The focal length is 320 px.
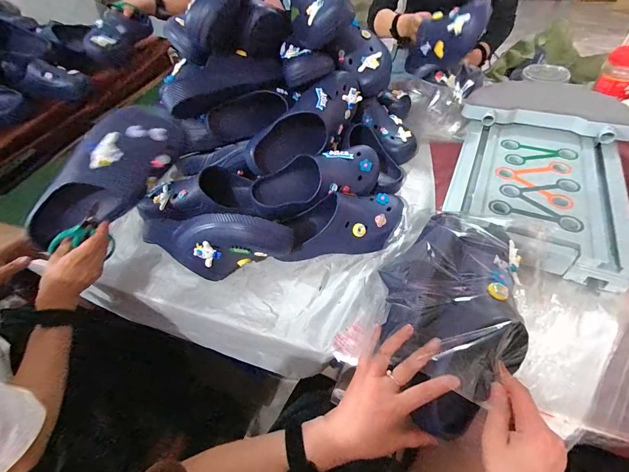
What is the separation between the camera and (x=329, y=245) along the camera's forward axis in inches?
23.53

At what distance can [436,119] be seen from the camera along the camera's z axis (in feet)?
2.965

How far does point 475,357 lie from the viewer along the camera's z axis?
0.367 meters

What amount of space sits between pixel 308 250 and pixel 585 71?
1.318 metres

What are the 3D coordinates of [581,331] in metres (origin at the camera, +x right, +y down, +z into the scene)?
(0.400, 0.144, 0.467)

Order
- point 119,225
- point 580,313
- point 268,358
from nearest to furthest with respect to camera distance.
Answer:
point 580,313
point 268,358
point 119,225

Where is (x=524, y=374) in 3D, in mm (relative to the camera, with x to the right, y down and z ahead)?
(295, 193, 439)

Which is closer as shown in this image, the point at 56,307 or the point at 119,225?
the point at 56,307

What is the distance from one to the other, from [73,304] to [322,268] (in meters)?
0.420

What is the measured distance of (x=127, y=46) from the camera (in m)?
1.061

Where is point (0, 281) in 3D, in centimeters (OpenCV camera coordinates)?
(-53.8, 7.7, 55.4)

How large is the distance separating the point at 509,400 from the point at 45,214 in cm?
67.4

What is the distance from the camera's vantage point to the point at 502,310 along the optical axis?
376 mm

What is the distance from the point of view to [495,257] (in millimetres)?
429

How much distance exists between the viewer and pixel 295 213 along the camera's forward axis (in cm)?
63.6

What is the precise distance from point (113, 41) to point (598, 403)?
1469mm

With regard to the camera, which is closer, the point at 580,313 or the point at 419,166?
the point at 580,313

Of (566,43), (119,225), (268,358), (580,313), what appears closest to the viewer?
(580,313)

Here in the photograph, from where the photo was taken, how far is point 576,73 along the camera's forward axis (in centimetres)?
116.7

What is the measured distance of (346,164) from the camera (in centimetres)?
64.0

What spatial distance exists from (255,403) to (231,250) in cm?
71.7

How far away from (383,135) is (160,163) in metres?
0.503

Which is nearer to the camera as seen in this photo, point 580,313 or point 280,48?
point 580,313
